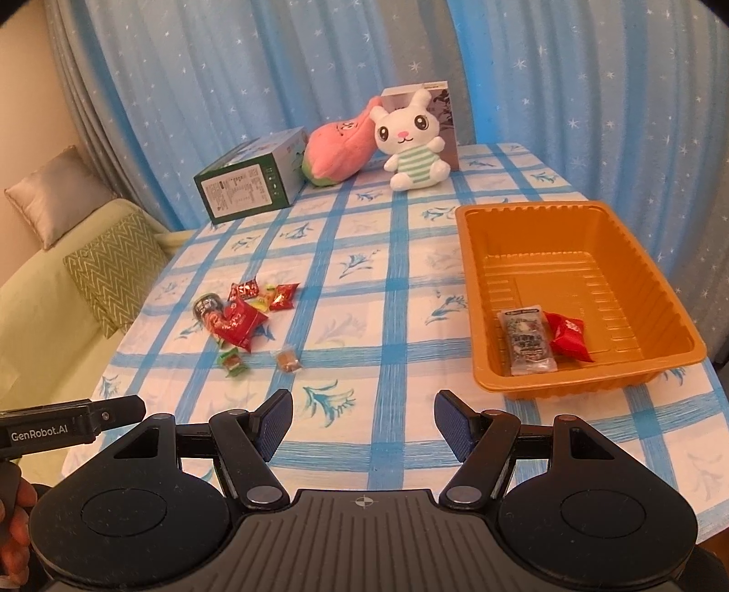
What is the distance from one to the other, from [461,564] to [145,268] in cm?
146.5

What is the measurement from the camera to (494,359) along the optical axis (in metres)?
0.277

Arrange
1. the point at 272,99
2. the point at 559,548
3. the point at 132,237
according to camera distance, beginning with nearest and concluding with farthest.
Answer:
the point at 559,548, the point at 272,99, the point at 132,237

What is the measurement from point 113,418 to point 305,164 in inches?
26.44

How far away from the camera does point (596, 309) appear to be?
0.324 m

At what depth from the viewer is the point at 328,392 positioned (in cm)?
33.3

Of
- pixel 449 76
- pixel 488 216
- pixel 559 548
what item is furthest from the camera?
pixel 449 76

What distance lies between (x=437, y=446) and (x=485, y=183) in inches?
20.08

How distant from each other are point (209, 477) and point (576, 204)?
1.714 feet

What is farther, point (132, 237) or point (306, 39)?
point (132, 237)

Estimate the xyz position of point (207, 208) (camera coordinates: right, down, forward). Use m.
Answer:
(-0.359, -0.247, 0.704)

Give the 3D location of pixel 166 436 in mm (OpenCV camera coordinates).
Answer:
(-49, 30, 72)

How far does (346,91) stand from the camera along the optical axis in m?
0.817

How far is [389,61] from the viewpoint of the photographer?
0.678m

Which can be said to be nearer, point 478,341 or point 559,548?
point 559,548

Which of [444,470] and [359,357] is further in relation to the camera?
[359,357]

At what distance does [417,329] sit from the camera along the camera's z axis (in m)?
0.370

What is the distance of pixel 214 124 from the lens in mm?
991

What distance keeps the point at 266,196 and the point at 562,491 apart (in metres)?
0.730

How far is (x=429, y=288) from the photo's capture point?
16.30 inches

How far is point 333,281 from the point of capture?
1.530ft

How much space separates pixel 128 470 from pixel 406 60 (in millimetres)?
896

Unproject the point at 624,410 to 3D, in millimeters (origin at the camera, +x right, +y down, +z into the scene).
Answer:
(236, 85, 234)
